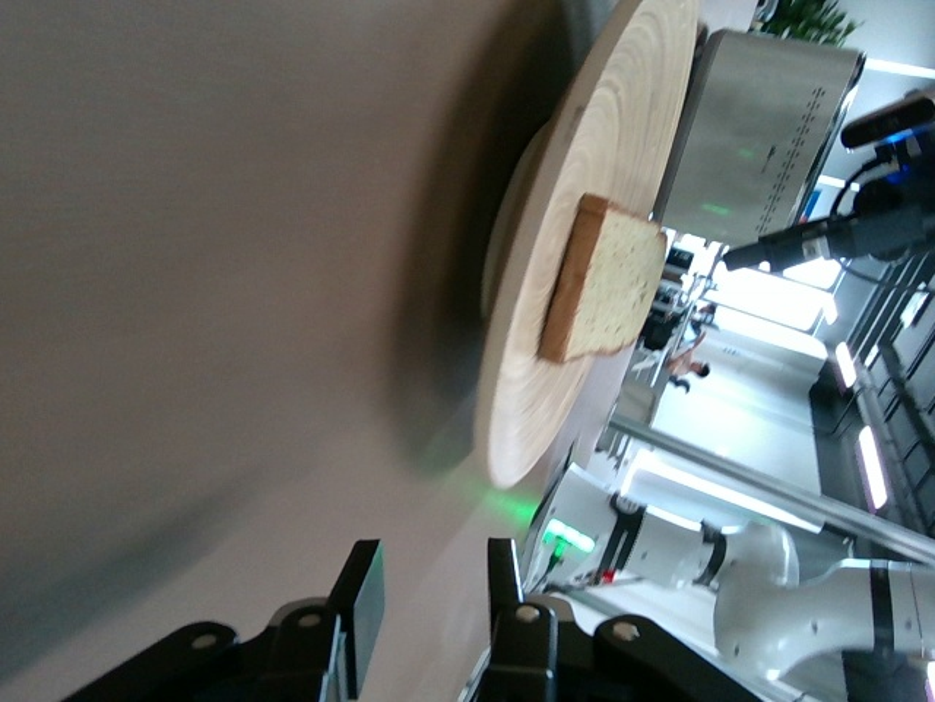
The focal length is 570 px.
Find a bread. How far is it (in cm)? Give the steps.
Pixel: (615, 252)
Edges: (586, 354), (628, 212)
Span in the image = √((628 − 586)² + (354 − 212)²) = 148 px
Real span ≈ 9.3 cm
Distance from the camera = focal length × real span ÷ span in the image = 570 × 9.3 ÷ 148 = 35.8 cm
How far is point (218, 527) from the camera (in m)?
0.171
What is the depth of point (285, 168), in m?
0.143
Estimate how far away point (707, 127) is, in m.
0.668
